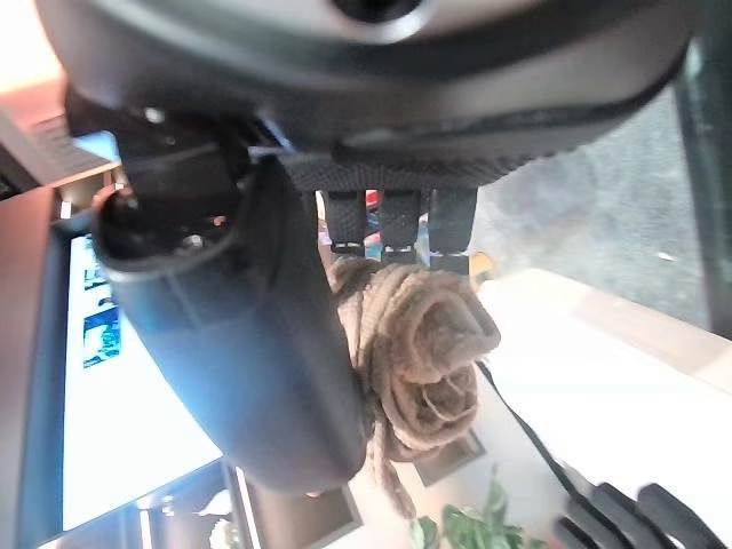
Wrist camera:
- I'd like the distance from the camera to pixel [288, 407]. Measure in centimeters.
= 7.6
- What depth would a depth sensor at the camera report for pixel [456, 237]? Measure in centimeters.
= 12.3
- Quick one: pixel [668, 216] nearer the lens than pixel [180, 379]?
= No.
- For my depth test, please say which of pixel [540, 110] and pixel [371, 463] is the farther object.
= pixel [371, 463]
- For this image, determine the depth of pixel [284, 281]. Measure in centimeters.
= 6.8
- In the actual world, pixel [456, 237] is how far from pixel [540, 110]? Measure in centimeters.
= 7.7
